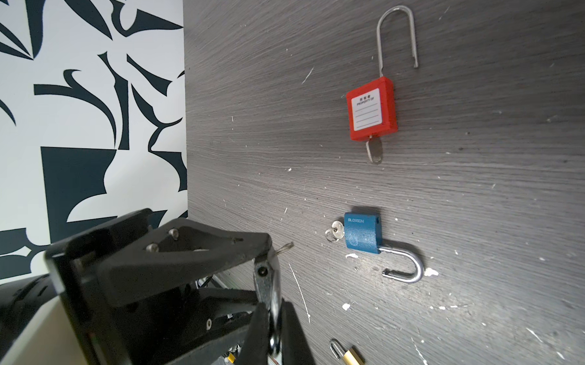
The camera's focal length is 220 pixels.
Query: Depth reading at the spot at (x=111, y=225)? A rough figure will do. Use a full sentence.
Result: Seen from the camera, the spot at (x=111, y=225) lies at a depth of 115 mm.
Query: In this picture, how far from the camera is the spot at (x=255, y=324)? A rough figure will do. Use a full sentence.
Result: The camera sees the spot at (x=255, y=324) at a depth of 76 mm.
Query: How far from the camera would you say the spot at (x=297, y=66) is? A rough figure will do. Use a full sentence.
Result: The estimated depth of the spot at (x=297, y=66) from the camera is 300 mm.
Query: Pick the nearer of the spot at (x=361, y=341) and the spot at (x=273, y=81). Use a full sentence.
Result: Between the spot at (x=361, y=341) and the spot at (x=273, y=81), the one that comes first in depth is the spot at (x=361, y=341).
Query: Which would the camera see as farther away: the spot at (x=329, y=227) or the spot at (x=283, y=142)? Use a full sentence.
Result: Given the spot at (x=329, y=227) and the spot at (x=283, y=142), the farther one from the lens is the spot at (x=283, y=142).
